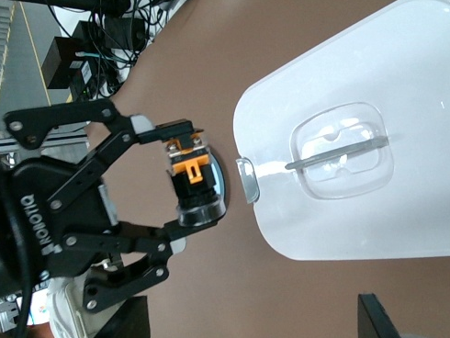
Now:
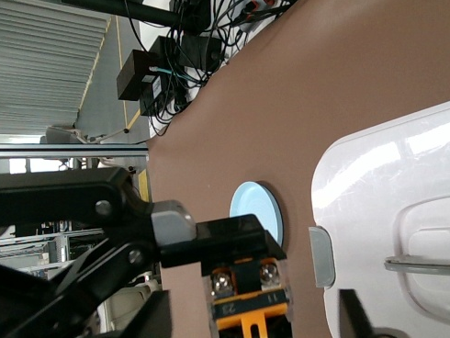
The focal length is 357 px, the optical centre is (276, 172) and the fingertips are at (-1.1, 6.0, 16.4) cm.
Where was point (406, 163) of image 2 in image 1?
[292, 96]
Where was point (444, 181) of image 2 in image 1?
[315, 104]
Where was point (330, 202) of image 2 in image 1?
[248, 137]
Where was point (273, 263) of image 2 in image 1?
[197, 136]
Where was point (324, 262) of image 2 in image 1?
[250, 182]
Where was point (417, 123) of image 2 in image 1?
[294, 66]
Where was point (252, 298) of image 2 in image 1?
[189, 153]
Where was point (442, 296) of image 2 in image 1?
[325, 182]
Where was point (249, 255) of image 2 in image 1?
[185, 133]
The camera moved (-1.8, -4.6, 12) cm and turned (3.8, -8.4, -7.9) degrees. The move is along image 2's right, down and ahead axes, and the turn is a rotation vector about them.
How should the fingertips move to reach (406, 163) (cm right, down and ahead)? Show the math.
Same point in image 1: (292, 96)
Lens distortion: small
Corrected for the turn = (292, 96) rotated by (-3.8, 8.4, 7.9) degrees = (353, 126)
Parallax in x = 353 - 406 = -53 px
Pixels from centre = 353 - 276 = 77 px
Depth = (focal length × move right - pixels from centre × move ahead) / parallax = (357 × (-1.8) - 77 × 12) / (-53) = (-642.6 - 924) / (-53) = -1566.6 / (-53) = 29.6 cm
Right of the camera = (x - centre x) × depth / focal length = (406 - 276) × 29.6 / 357 = 10.8 cm
Down from the camera = (y - centre y) × depth / focal length = (163 - 172) × 29.6 / 357 = -0.7 cm
From the fingertips = (right, down, depth) - fingertips = (10.8, -0.7, 29.6) - (-1.1, 6.0, 16.4) = (11.9, -6.7, 13.2) cm
Would closing now pinch that exact spot? no
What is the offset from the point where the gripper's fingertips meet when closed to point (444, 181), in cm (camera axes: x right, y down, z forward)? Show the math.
Same point in image 1: (315, 104)
Lens distortion: small
Corrected for the turn = (315, 104) rotated by (-3.8, 8.4, 7.9) degrees = (376, 136)
Parallax in x = 376 - 444 = -68 px
Pixels from centre = 376 - 276 = 100 px
Depth = (focal length × move right - pixels from centre × move ahead) / parallax = (357 × (-1.8) - 100 × 12) / (-68) = (-642.6 - 1200) / (-68) = -1842.6 / (-68) = 27.1 cm
Right of the camera = (x - centre x) × depth / focal length = (444 - 276) × 27.1 / 357 = 12.8 cm
Down from the camera = (y - centre y) × depth / focal length = (181 - 172) × 27.1 / 357 = 0.7 cm
From the fingertips = (right, down, depth) - fingertips = (12.8, 0.7, 27.1) - (-1.1, 6.0, 16.4) = (13.9, -5.3, 10.7) cm
Would closing now pinch that exact spot? no
